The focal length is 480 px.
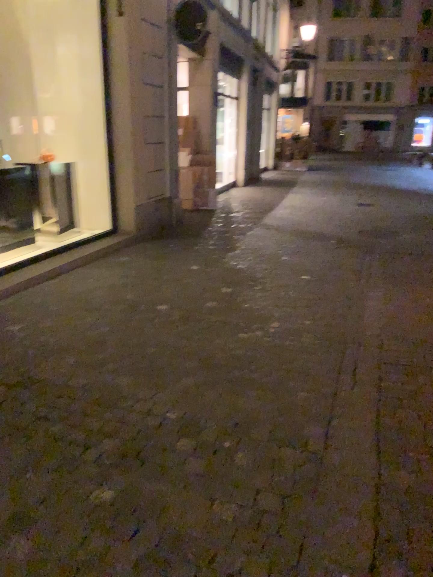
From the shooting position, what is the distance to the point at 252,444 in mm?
2271

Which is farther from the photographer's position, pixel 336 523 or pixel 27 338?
pixel 27 338

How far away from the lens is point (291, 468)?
2117mm

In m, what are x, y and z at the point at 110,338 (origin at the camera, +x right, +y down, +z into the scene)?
(-0.73, 0.39, 3.34)

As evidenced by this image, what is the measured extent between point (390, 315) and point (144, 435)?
2519 millimetres

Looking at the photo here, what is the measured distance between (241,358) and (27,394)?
4.30ft

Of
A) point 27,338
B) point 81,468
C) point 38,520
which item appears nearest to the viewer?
point 38,520

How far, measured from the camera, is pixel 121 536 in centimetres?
172

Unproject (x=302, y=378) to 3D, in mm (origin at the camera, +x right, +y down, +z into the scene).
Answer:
(526, 586, 2904)

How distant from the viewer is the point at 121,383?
9.05ft

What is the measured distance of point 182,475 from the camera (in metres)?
2.04

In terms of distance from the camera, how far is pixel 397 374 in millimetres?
2984

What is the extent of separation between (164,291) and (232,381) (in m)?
1.68

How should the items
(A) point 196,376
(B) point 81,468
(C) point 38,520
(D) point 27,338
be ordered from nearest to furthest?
1. (C) point 38,520
2. (B) point 81,468
3. (A) point 196,376
4. (D) point 27,338

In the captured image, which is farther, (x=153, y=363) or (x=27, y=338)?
(x=27, y=338)

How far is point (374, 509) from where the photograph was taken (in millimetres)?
1889

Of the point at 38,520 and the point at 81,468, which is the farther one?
the point at 81,468

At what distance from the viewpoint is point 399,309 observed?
416 cm

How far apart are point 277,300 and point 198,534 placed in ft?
8.73

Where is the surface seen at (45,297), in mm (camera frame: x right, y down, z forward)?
(-1436, 129, 4031)

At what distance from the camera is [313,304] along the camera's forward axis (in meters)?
4.15

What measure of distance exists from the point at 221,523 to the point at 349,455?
2.41ft

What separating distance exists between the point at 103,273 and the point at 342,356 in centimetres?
258
